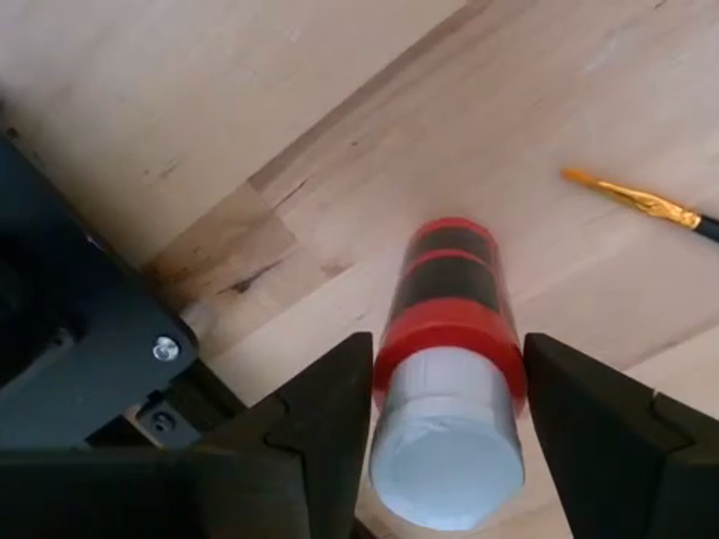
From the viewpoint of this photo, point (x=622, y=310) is 16.4 centimeters away.
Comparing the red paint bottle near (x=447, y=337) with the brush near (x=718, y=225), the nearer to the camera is the red paint bottle.
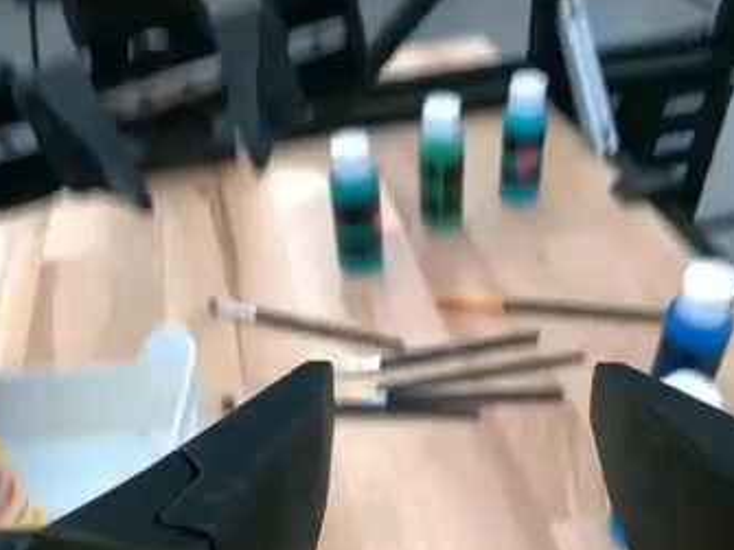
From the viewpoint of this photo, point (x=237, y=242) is 55.8 centimeters away.
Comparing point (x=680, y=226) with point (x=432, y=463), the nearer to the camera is point (x=432, y=463).
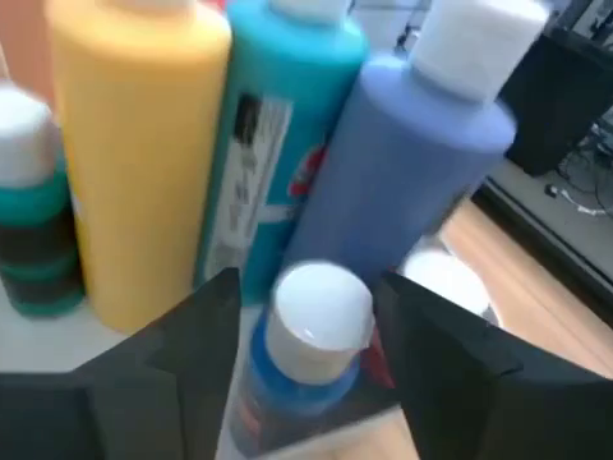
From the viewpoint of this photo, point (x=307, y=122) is 13.3 centimeters away.
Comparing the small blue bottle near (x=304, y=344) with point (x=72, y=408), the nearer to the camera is point (x=72, y=408).
